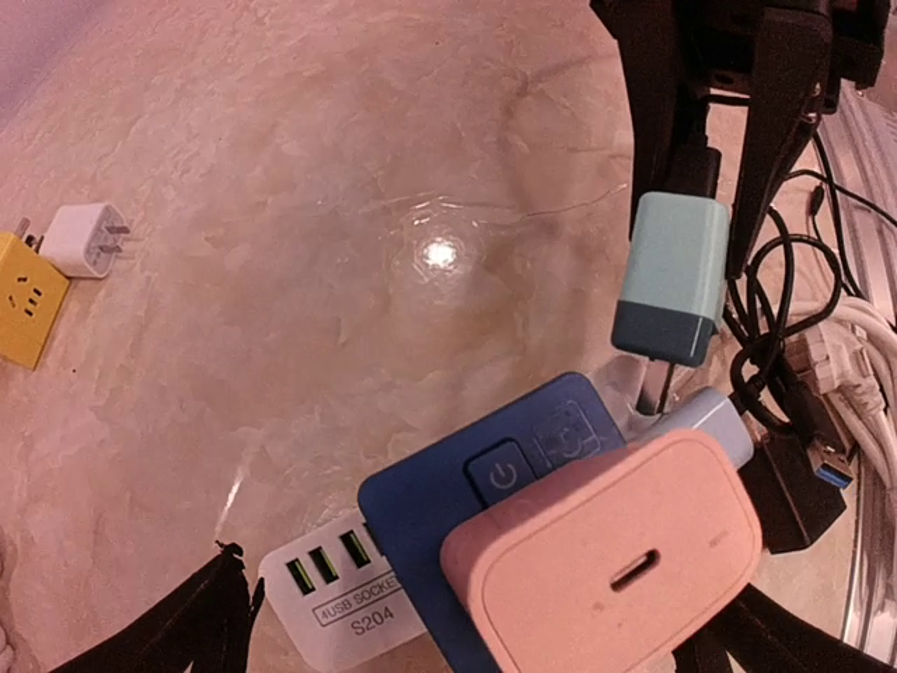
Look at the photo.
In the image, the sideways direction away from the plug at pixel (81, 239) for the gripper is right.
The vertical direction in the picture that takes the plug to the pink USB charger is down.
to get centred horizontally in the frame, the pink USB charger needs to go left.
